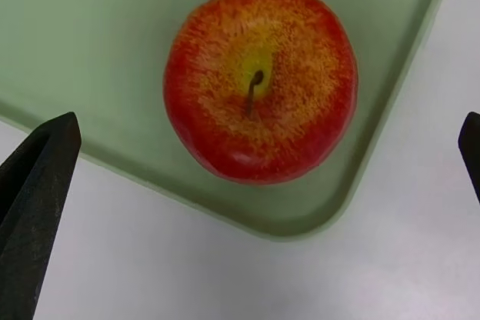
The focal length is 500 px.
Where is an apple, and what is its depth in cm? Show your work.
Pixel: (260, 79)
Opposite edges: (164, 84), (357, 84)
Size in the image = 357 - 164 = 193 px
Real size ≈ 7.0 cm
Distance = focal length · real size / size in the image = 500 · 7.0 / 193 = 18.1 cm
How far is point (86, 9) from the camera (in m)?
0.26
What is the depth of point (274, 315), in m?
0.25
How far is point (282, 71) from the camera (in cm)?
17.6
